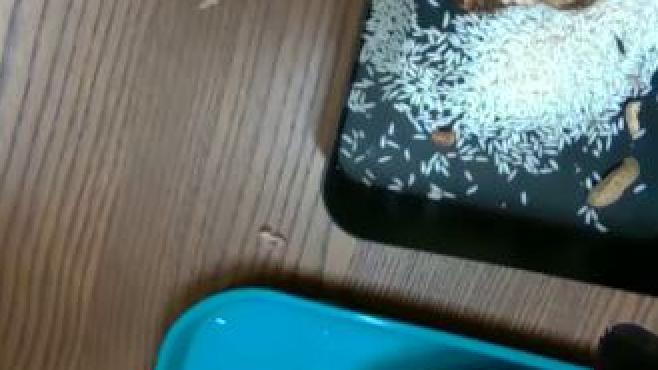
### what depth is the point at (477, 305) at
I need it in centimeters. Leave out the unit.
34.4

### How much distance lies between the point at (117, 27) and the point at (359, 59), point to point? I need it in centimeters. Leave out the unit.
11.1

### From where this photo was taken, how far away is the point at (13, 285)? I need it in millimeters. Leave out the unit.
329

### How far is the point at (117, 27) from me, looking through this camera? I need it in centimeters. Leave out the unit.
28.5

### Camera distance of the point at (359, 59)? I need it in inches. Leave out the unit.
11.5

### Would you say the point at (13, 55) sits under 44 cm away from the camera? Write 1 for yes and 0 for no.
1

